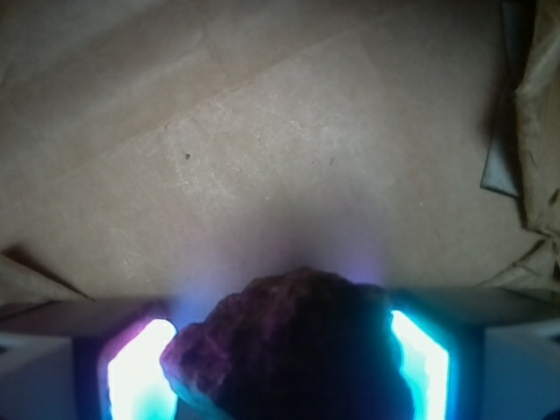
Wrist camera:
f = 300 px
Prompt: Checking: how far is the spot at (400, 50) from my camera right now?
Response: 0.066 m

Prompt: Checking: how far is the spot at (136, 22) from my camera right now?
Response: 0.059 m

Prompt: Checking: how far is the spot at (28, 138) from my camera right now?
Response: 0.059 m

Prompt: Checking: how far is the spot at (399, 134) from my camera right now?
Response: 0.065 m

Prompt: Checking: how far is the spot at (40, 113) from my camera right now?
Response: 0.059 m

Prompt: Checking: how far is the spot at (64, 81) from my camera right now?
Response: 0.059 m

